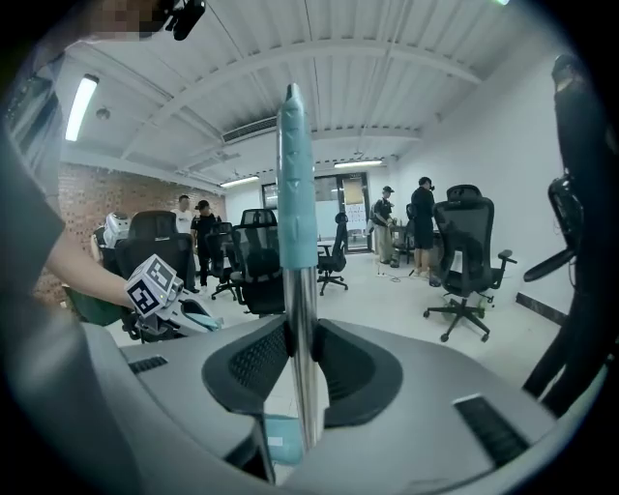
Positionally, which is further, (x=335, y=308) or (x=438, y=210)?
(x=335, y=308)

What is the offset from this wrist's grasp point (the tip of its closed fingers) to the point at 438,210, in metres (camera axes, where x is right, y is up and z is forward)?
(1.095, 0.324, 0.816)

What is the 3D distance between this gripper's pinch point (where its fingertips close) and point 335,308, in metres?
1.697

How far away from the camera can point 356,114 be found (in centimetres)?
197.6

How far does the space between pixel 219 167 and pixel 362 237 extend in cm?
465.4

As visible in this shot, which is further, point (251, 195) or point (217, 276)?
point (251, 195)

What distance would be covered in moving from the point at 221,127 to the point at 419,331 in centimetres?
381.8

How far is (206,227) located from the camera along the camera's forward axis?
2.099 meters

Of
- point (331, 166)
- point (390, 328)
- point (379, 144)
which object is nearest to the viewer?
point (390, 328)

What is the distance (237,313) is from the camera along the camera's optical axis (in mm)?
1595

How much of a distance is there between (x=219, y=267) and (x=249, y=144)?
2.317 meters

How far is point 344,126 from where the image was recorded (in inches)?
91.97

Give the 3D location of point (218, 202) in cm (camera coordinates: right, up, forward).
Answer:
(-285.2, 134.3, 426.7)

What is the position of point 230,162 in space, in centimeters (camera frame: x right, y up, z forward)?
(-186.5, 202.3, 314.3)

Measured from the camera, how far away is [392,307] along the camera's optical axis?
4.657ft

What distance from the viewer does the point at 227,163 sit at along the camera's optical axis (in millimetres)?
3175

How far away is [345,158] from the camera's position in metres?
3.699

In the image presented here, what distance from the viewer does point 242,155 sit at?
9.048 ft

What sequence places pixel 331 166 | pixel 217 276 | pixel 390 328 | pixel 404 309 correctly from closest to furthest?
pixel 390 328
pixel 404 309
pixel 217 276
pixel 331 166

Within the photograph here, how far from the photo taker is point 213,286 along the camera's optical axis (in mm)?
2445

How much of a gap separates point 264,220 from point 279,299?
0.745 meters

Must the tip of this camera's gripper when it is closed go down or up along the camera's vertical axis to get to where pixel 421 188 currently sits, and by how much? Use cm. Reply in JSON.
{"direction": "up", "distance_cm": 91.4}

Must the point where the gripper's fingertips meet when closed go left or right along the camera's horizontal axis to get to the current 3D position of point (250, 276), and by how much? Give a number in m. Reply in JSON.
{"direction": "left", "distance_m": 0.488}

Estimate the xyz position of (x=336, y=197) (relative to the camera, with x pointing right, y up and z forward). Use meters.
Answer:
(0.986, 1.459, 4.457)

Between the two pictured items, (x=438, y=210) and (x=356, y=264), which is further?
(x=356, y=264)

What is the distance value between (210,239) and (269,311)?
1.534 metres

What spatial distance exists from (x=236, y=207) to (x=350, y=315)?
4.630m
